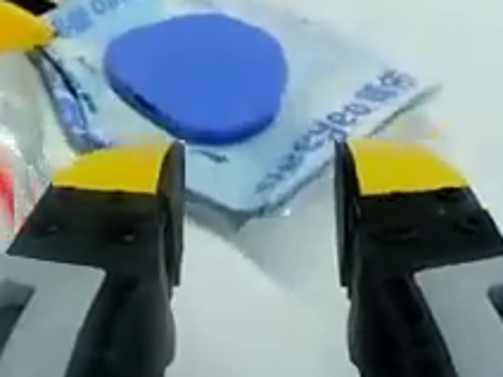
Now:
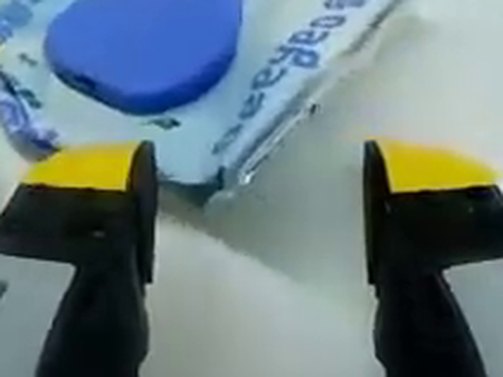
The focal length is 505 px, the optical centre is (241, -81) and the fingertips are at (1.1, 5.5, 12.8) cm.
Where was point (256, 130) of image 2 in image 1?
[294, 182]
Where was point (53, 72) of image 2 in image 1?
[108, 82]
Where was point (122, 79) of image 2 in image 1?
[176, 110]
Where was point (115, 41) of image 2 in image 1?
[173, 74]
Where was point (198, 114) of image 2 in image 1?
[243, 155]
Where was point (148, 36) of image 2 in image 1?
[203, 78]
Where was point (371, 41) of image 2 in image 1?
[387, 130]
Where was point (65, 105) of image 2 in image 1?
[117, 115]
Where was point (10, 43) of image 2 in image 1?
[69, 43]
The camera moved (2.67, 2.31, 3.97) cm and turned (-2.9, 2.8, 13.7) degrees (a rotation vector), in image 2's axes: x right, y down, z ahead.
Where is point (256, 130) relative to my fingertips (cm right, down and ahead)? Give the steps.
Match in image 1: (294, 182)
Lens distortion: too large to triangulate
Estimated depth ≈ 12.7 cm
Right of the camera ≈ 0.4 cm
Down from the camera ≈ 5.7 cm
From the fingertips = (right, down, depth) - fingertips = (0.4, 5.7, 12.7) - (1.1, 5.5, 12.8) = (-0.7, 0.2, -0.1) cm
Between the fingers? yes
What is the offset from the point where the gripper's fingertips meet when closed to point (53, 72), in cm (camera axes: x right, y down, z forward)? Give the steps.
Match in image 1: (108, 82)
Lens distortion: too large to triangulate
Estimated depth ≈ 19.3 cm
Right of the camera ≈ -7.8 cm
Down from the camera ≈ 6.4 cm
From the fingertips = (right, down, depth) - fingertips = (-7.8, 6.4, 19.3) - (1.1, 5.5, 12.8) = (-8.9, 0.9, 6.5) cm
Between the fingers? no
